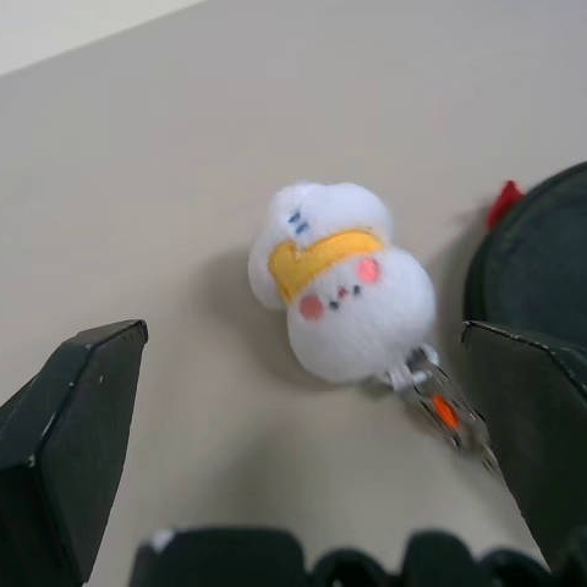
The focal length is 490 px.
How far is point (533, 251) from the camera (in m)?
0.18
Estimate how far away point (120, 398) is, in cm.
8.5
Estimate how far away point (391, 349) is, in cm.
15.4
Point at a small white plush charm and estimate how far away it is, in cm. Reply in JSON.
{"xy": [357, 299], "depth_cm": 15.2}
